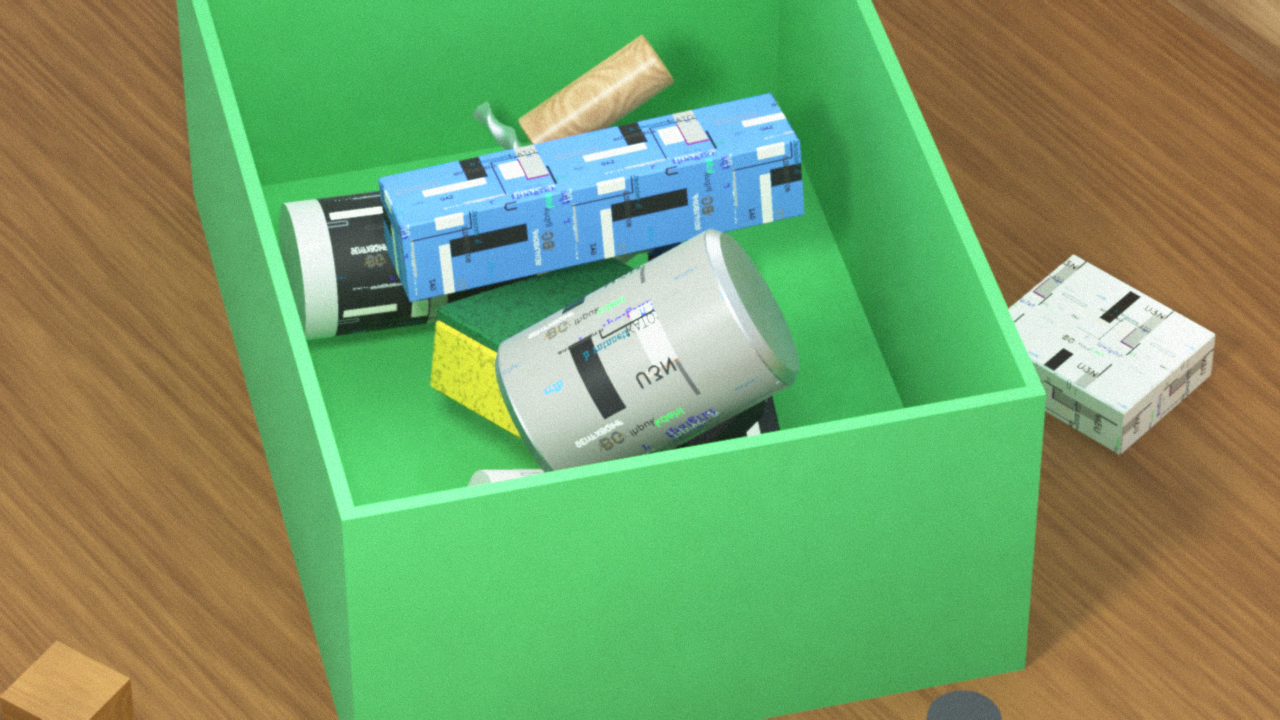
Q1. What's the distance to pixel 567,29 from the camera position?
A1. 236 centimeters.

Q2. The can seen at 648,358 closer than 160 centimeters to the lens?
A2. No.

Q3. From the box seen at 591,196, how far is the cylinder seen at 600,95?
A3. 8 centimeters.

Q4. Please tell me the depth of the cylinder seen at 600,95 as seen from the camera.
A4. 225 centimeters.

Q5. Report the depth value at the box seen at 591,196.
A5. 218 centimeters.

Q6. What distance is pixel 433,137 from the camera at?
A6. 239 centimeters.

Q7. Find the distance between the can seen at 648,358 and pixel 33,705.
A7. 31 centimeters.

